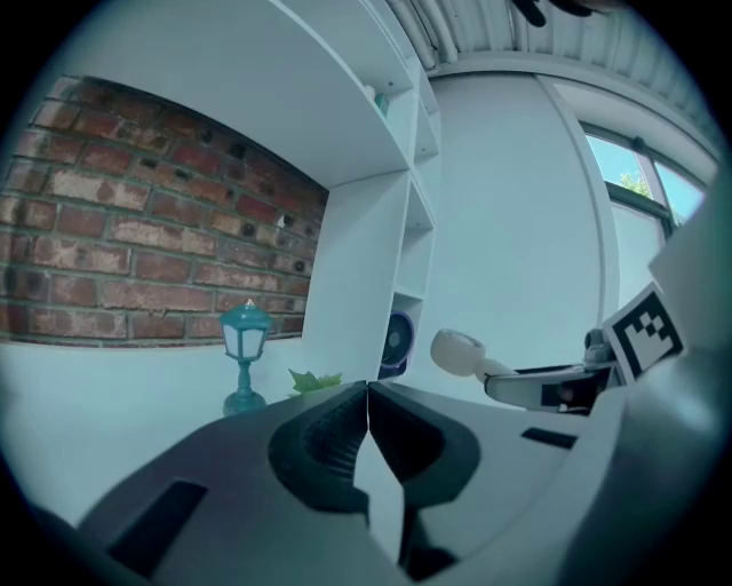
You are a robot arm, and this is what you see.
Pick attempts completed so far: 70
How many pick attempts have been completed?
70 pick attempts
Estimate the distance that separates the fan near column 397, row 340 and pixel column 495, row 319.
About 37.4 cm.
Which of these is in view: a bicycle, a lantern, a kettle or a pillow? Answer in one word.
Lantern
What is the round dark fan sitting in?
The white shelving unit
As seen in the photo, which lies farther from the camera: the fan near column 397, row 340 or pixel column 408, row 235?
Pixel column 408, row 235.
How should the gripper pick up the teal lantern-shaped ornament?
Grip it gently around its narrow post and keep it upright.
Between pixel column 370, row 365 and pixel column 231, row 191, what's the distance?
About 49.1 cm.
